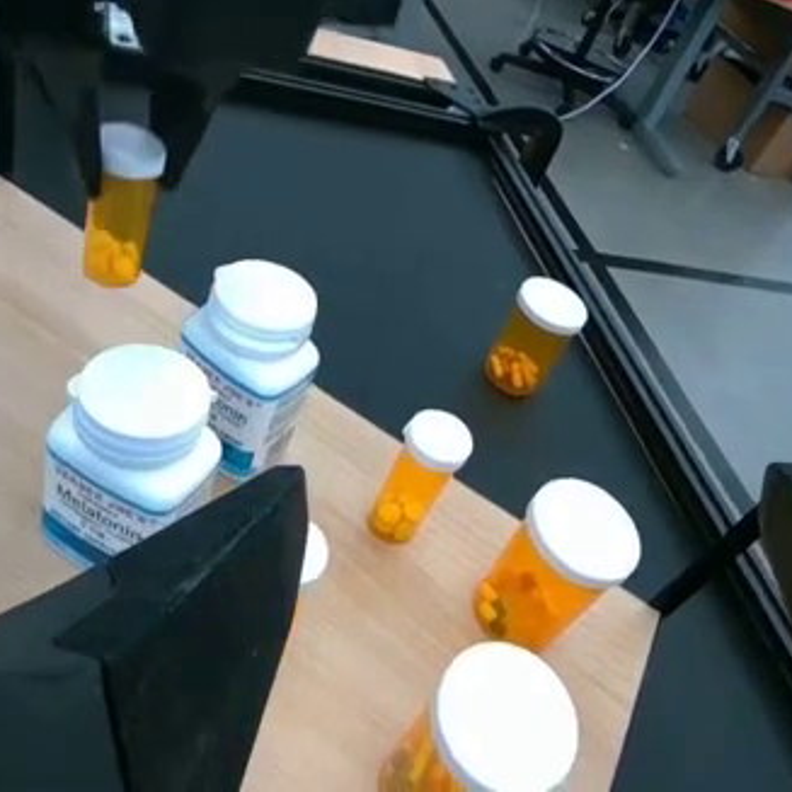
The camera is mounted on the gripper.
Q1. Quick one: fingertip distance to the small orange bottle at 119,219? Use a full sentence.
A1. The small orange bottle at 119,219 lies roughly 24.6cm from the fingertips.

